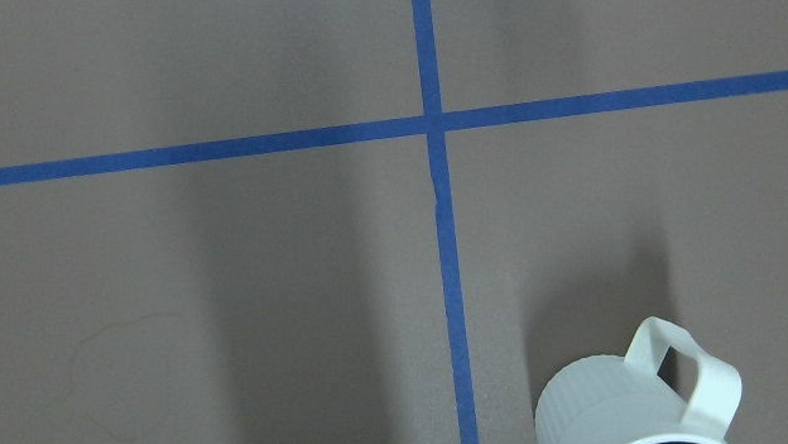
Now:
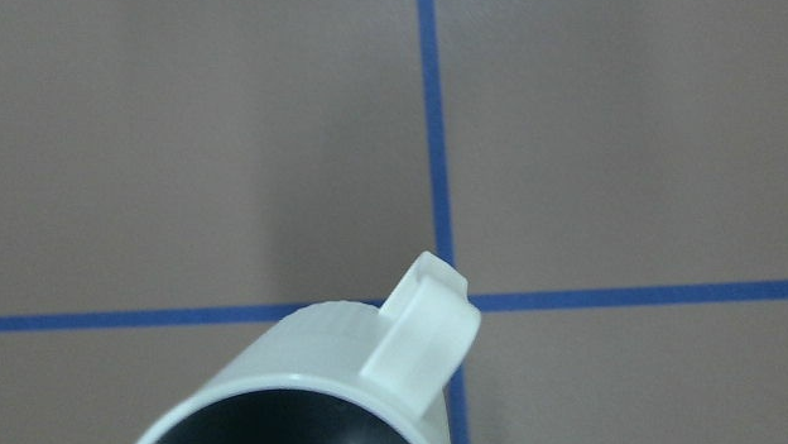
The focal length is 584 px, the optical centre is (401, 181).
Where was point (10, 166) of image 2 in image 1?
out of view
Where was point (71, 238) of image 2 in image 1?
out of view
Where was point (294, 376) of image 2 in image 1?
moved
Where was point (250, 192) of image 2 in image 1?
out of view
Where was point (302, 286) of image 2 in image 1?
[210, 90]
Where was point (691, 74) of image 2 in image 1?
out of view
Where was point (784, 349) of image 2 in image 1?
[724, 123]
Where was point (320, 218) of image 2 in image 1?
[226, 11]
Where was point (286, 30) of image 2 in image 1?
out of view
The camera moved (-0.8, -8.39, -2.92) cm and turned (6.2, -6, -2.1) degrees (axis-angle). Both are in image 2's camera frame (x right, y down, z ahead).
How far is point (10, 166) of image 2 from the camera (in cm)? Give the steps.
Match in image 1: out of view, so can't triangulate
Depth ≈ 40.8 cm
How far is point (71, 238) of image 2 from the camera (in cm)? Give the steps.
Match in image 1: out of view, so can't triangulate
Depth ≈ 39.7 cm
